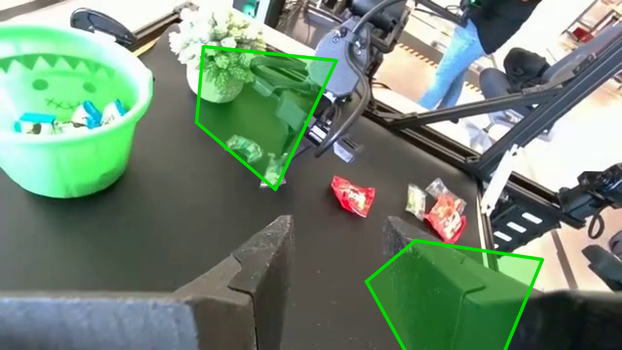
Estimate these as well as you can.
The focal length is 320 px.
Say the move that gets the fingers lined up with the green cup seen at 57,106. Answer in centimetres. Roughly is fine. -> 32 centimeters to the left; 1 centimeter up
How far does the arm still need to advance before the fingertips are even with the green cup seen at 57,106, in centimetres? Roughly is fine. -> 28 centimeters
